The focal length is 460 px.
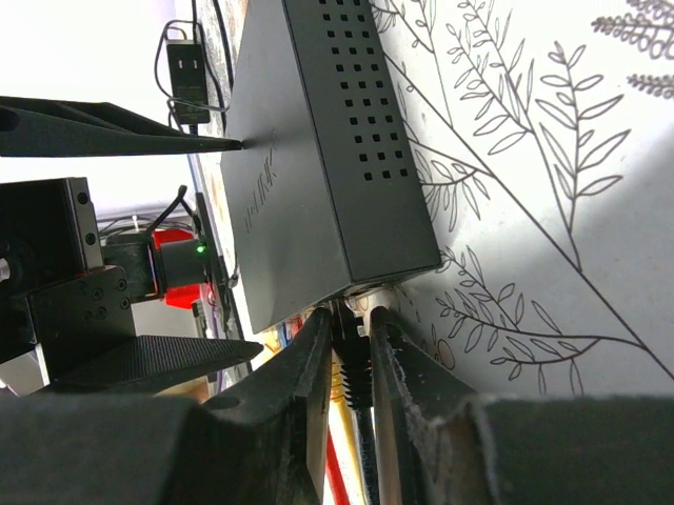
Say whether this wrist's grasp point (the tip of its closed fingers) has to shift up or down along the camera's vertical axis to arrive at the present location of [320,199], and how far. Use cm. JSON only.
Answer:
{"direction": "up", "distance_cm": 3.3}

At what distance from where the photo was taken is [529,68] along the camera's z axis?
7.7 cm

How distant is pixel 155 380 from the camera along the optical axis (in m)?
0.196

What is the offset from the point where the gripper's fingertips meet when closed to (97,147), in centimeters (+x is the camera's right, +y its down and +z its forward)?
(-9.4, -5.9, 2.3)

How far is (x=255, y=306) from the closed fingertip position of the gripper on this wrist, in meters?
0.085

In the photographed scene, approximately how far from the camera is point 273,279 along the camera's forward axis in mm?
176

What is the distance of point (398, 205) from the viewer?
111 millimetres

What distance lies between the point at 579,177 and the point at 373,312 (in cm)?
7.2

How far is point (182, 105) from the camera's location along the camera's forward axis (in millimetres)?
444

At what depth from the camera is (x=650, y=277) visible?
6.3cm

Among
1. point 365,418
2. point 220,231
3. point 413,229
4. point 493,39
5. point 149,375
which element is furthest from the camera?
point 220,231

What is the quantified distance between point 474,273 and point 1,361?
7.83 inches

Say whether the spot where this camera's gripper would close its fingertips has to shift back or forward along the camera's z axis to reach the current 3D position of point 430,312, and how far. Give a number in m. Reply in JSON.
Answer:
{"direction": "back", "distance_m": 0.027}

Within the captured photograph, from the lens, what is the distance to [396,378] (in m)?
0.084

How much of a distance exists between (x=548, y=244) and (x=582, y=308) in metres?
0.013

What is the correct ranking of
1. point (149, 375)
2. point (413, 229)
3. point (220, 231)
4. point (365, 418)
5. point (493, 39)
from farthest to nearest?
1. point (220, 231)
2. point (149, 375)
3. point (365, 418)
4. point (413, 229)
5. point (493, 39)

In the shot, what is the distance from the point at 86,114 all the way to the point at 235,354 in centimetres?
12.2

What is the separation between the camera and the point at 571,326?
3.06 inches

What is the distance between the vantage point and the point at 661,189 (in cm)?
6.0

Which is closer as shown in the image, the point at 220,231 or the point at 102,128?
the point at 102,128

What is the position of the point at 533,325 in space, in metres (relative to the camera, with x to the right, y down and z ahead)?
(0.038, 0.014, 0.086)

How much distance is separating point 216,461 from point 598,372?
65 millimetres

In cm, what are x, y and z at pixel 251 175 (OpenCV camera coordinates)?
(-3.4, -3.0, 18.1)

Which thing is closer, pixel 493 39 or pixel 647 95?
pixel 647 95

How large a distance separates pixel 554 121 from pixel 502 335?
45 millimetres

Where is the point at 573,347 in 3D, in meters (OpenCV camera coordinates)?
(0.042, 0.017, 0.078)

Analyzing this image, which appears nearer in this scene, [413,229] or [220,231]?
[413,229]
